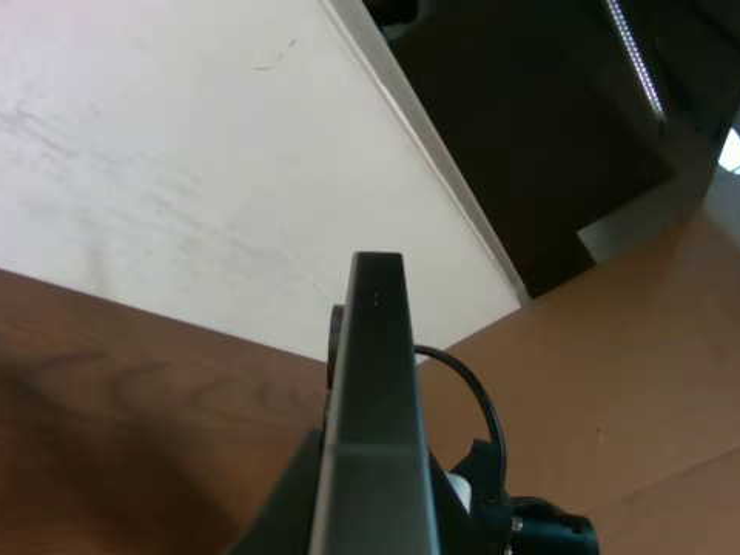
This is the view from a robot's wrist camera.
What's the camera's distance to the spot at pixel (276, 71)? Report lengths in centimeters.
37.7 centimeters
dist the spot at pixel (639, 501) to the spot at pixel (541, 494)? Report lengths in centimeters.
16.6 centimeters
Hey, which is nearer the camera, the spot at pixel (557, 392) or the spot at pixel (398, 65)?
The spot at pixel (398, 65)
The spot at pixel (424, 287) vs the spot at pixel (541, 494): is the first one nearer the camera? True or false?
True
